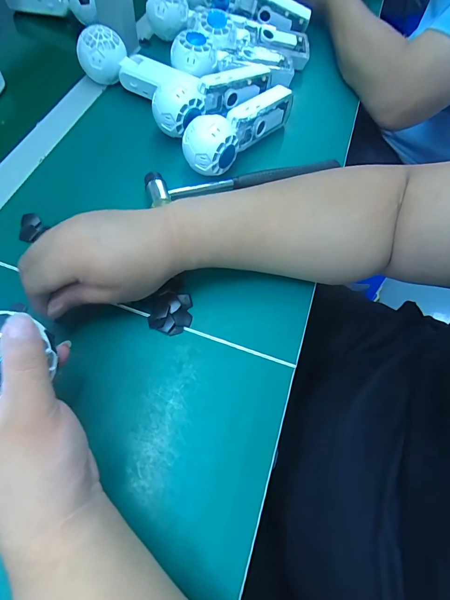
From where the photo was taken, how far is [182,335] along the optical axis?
319mm

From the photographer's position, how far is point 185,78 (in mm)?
443

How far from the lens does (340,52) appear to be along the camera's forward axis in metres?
0.508

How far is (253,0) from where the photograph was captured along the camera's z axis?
522 millimetres

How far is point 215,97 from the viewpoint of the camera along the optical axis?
426 mm

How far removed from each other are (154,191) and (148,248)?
0.123 m

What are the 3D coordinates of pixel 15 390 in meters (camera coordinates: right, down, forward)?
(-0.109, 0.047, 0.174)

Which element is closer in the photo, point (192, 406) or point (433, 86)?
point (192, 406)

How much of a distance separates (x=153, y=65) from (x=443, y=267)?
1.411ft

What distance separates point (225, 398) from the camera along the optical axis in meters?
0.300

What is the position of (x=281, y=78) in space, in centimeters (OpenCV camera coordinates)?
(8.0, -31.3, 47.4)

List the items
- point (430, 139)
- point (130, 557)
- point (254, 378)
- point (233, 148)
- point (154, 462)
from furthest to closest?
point (430, 139) > point (233, 148) > point (254, 378) > point (154, 462) > point (130, 557)

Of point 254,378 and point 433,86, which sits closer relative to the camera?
point 254,378

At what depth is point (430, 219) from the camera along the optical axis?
0.915 ft

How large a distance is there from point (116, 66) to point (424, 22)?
21.57 inches

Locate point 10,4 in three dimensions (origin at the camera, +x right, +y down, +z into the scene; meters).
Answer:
(-0.346, -0.477, 0.541)

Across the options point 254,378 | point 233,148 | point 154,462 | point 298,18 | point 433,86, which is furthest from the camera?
point 298,18

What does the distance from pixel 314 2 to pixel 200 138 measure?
0.381 m

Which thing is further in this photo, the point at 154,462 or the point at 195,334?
the point at 195,334

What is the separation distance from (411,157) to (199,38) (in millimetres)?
488

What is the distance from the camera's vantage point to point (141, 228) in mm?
269

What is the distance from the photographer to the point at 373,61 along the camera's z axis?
0.442 m

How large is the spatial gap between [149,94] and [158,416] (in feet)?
1.353
